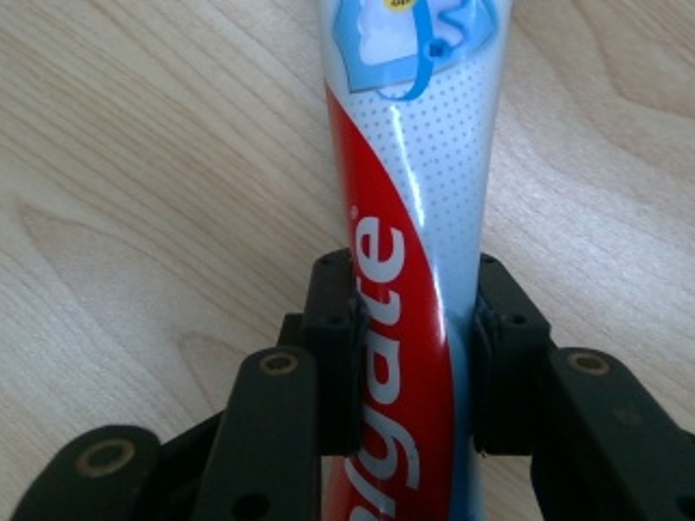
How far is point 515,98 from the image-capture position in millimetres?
118

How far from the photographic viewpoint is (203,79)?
0.126m

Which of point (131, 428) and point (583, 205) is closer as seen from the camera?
point (131, 428)

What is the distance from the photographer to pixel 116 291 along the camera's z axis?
130mm

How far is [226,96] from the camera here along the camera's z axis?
0.126m

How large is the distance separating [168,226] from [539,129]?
0.100m

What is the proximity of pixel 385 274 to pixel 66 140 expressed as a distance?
0.342 feet

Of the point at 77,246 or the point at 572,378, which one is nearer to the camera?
the point at 572,378

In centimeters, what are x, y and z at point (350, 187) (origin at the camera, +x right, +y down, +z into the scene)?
(0.1, -1.2, 7.9)

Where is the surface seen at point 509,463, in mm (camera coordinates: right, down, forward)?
(37, 47, 107)

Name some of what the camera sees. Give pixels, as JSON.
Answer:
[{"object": "red band", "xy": [413, 326]}]

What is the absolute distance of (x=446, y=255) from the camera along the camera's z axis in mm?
78

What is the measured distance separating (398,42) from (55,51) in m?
0.108

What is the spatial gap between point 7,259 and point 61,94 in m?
0.048

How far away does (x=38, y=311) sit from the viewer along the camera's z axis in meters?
0.132

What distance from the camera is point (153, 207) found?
0.128 m

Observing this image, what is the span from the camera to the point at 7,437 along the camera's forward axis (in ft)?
0.439

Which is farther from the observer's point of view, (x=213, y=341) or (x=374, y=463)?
(x=213, y=341)
